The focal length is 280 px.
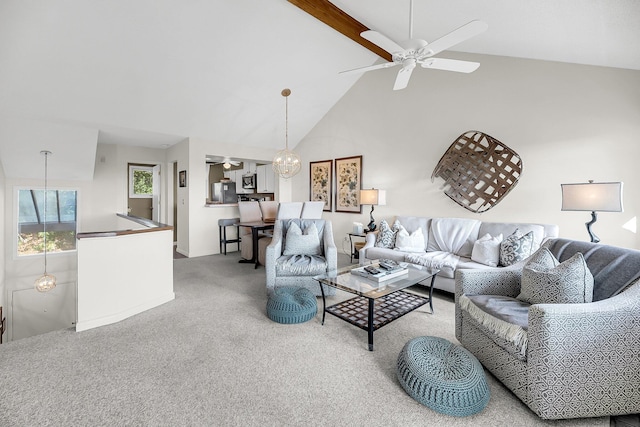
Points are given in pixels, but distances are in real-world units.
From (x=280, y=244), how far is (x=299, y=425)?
82.3 inches

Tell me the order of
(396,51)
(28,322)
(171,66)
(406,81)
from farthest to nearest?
1. (28,322)
2. (171,66)
3. (406,81)
4. (396,51)

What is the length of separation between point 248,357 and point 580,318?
2.01 m

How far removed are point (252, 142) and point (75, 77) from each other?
9.96ft

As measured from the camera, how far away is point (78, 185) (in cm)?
534

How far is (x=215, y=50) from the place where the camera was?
368 centimetres

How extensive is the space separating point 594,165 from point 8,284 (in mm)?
8392

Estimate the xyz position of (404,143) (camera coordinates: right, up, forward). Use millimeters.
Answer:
(1384, 1147, 4617)

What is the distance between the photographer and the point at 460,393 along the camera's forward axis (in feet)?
4.93

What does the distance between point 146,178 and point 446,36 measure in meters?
6.77

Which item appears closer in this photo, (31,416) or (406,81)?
(31,416)

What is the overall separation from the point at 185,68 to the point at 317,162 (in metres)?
3.01

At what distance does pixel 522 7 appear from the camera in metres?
2.43

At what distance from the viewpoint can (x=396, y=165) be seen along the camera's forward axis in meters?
4.74

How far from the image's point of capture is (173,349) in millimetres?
2154

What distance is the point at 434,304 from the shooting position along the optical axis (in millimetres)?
3102

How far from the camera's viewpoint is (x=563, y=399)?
1.45m

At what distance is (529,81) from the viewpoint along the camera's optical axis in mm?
3436

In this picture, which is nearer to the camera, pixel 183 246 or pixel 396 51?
pixel 396 51

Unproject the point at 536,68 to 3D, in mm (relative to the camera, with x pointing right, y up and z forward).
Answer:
(2600, 1741, 3385)

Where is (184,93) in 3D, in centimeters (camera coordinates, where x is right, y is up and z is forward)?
(-200, 177, 416)

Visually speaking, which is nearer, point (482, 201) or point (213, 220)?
point (482, 201)

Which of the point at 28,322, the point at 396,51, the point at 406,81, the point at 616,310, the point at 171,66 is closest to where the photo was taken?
the point at 616,310
